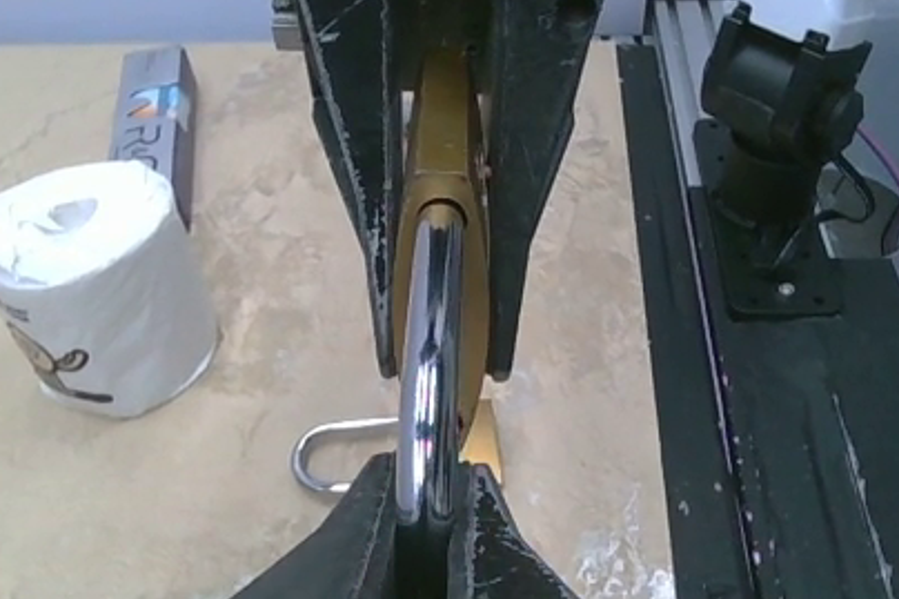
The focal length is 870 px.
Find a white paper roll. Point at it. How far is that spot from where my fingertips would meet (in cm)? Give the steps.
Where the fingertips would meet: pixel (431, 477), depth ≈ 14.8 cm
White paper roll: pixel (81, 259), depth ≈ 43.8 cm
Ahead = object depth - fingertip depth = 43.8 - 14.8 = 29.0 cm
Right of the fingertips ≈ -19.4 cm
Down from the fingertips ≈ -6.2 cm
Total distance = √(ahead² + right² + down²) = √(29.0² + (-19.4)² + (-6.2)²) = 35.4 cm
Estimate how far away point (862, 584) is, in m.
0.425
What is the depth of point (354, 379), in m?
0.525
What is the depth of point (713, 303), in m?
0.551
